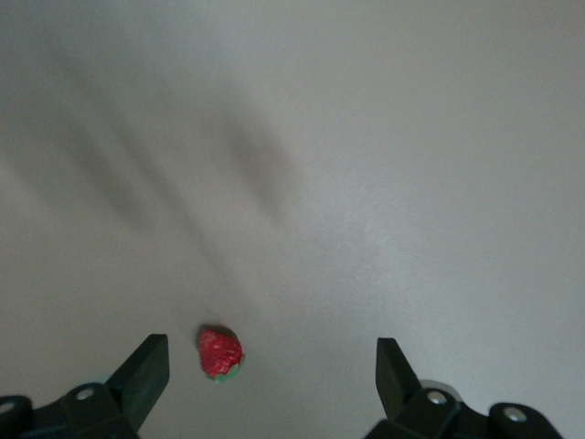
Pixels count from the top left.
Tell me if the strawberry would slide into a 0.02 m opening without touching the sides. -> no
